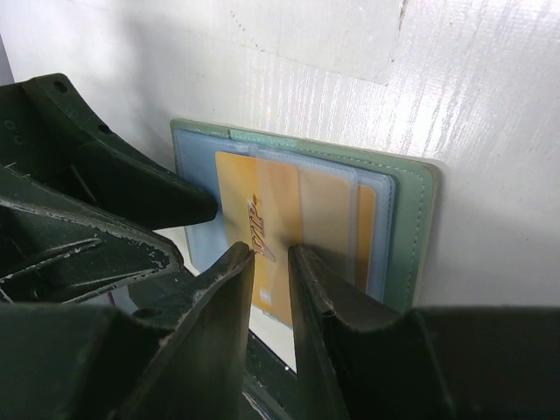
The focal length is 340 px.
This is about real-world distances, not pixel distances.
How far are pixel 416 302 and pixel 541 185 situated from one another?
0.190 ft

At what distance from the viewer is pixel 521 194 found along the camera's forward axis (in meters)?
0.09

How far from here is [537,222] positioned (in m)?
0.09

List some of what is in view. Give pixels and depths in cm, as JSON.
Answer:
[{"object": "gold credit card", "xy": [241, 189], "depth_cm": 17.2}]

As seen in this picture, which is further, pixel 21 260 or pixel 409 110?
pixel 21 260

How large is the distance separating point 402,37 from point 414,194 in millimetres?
49

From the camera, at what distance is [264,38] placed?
0.14 m

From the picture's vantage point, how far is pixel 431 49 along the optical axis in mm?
97

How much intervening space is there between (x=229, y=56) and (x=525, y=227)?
0.13 m

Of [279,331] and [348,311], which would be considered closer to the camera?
[348,311]

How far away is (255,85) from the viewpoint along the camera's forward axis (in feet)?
0.50

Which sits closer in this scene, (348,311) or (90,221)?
(348,311)

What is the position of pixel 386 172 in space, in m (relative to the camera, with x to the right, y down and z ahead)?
(0.037, -0.012, 0.118)

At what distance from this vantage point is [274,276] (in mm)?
174

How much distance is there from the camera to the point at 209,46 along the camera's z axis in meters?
0.17

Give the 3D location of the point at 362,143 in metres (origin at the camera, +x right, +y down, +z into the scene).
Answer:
(0.030, -0.023, 0.123)

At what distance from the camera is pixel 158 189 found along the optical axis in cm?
19.2

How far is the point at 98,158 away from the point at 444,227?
17.5 cm
